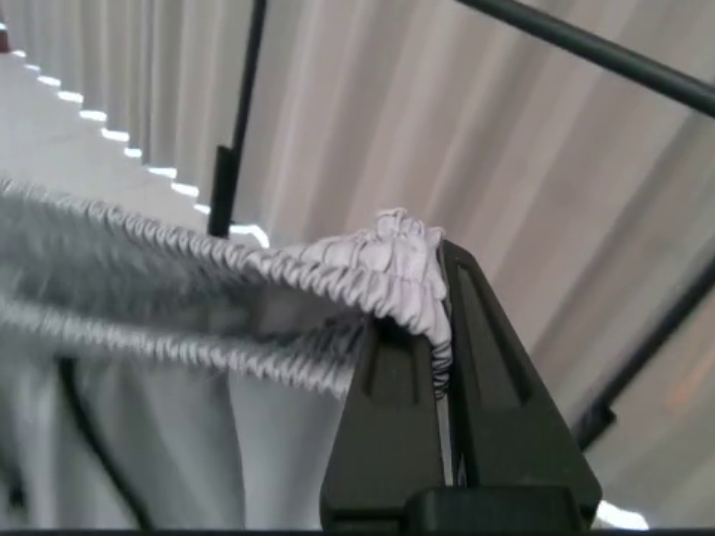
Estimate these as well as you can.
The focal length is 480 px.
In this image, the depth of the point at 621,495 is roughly one hundred twenty-eight centimetres.
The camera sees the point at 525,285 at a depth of one hundred twenty-six centimetres.
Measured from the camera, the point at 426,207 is one hundred thirty-seven centimetres away.
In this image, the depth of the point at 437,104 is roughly one hundred twenty-six centimetres.
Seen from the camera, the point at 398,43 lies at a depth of one hundred twenty-seven centimetres.
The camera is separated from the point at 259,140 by one hundred seventy-three centimetres.
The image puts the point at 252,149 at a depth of one hundred seventy-four centimetres.
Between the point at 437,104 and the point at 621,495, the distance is one hundred nineteen centimetres.
